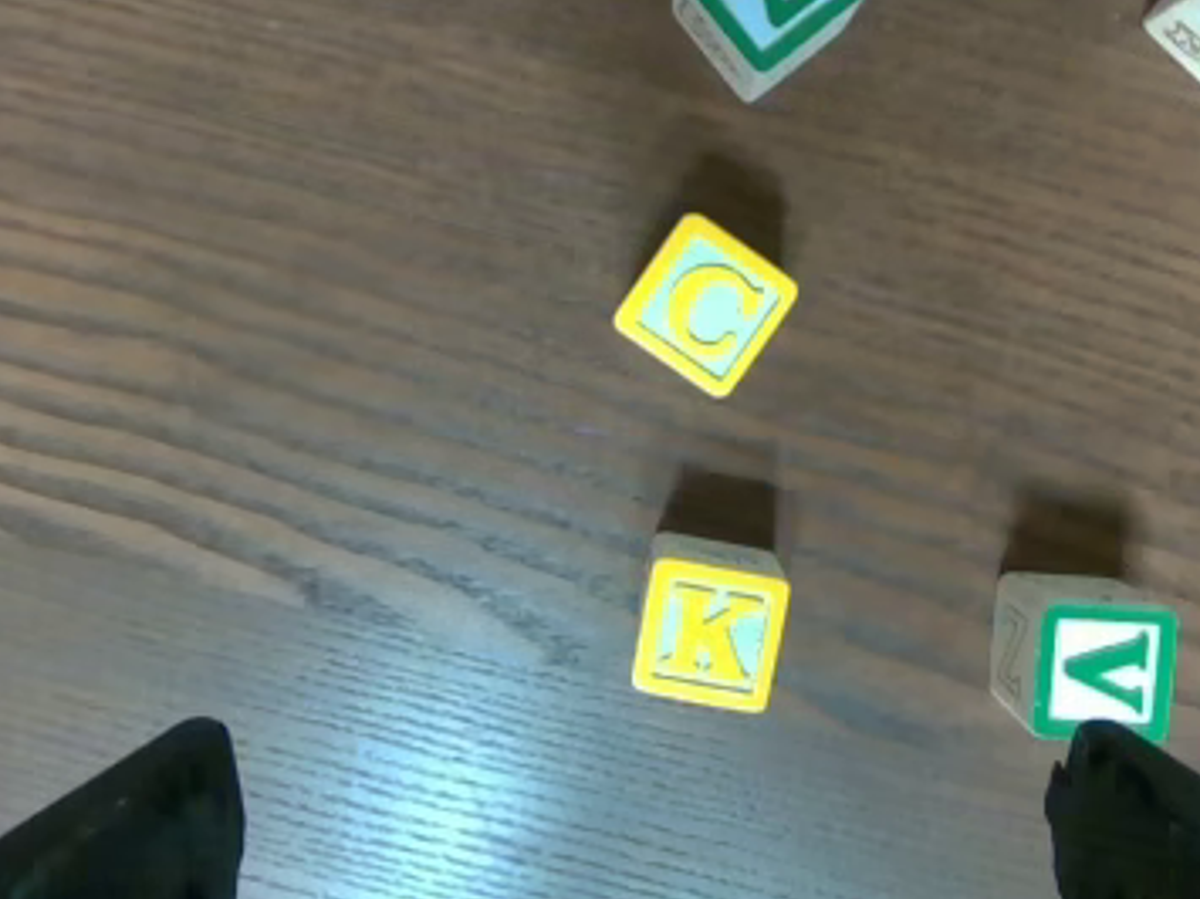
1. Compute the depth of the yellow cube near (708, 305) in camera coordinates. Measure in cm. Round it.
It's about 23 centimeters away.
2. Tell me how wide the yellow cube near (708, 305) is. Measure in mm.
About 29 millimeters across.
